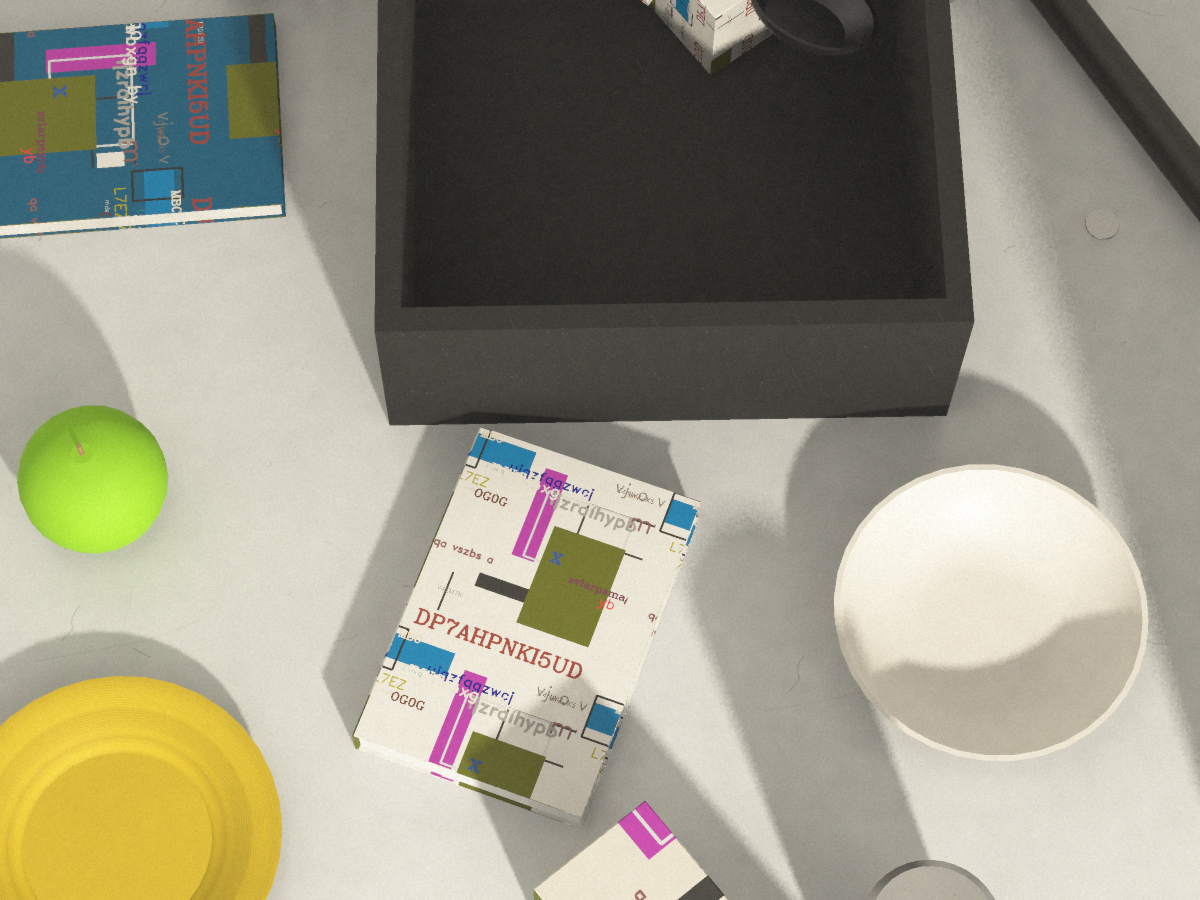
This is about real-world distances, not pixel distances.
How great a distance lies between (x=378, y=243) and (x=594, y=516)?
183 mm

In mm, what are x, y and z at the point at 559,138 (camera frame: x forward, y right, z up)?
(1611, -23, 174)

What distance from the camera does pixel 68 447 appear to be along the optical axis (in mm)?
1465

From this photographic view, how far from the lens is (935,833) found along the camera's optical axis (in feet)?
4.80

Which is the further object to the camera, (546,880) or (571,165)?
(571,165)

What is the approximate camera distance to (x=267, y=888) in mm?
1433

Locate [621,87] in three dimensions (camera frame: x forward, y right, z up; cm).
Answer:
(162.4, 1.2, 20.5)

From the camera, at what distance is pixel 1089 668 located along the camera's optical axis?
4.868 feet

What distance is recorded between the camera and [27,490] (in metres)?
1.47

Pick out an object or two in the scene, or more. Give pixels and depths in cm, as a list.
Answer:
- bowl (991, 612): 150.4 cm

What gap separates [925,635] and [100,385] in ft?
1.52

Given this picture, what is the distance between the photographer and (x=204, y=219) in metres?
1.59

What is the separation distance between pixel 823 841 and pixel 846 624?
0.364 feet

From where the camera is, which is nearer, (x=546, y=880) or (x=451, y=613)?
(x=546, y=880)

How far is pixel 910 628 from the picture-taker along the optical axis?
1.50m

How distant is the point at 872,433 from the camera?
1547 mm

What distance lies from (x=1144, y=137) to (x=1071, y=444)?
185mm

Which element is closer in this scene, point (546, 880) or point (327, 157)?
point (546, 880)
